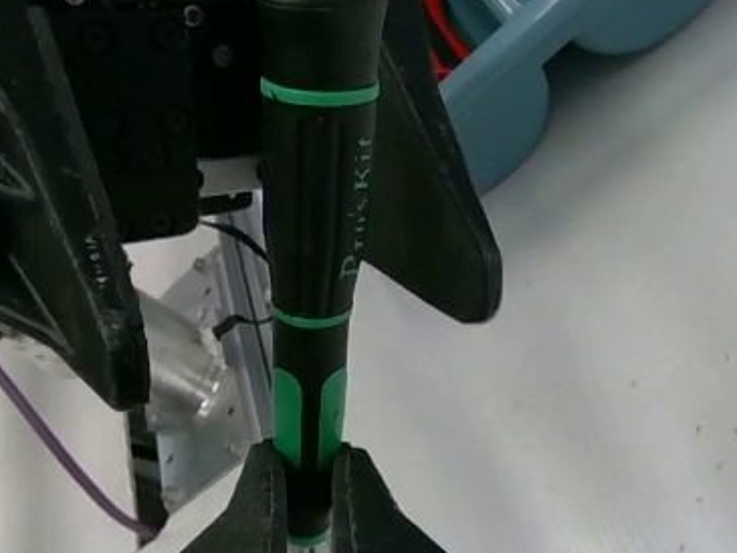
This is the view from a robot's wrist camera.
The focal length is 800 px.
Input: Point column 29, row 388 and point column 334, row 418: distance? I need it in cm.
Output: 67.1 cm
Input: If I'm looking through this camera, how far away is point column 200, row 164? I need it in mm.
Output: 187 mm
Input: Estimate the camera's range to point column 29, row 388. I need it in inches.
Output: 28.3 in
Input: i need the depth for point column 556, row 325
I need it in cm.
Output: 40.0 cm
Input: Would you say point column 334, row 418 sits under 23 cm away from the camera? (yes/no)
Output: yes
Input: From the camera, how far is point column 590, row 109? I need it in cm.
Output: 45.7 cm
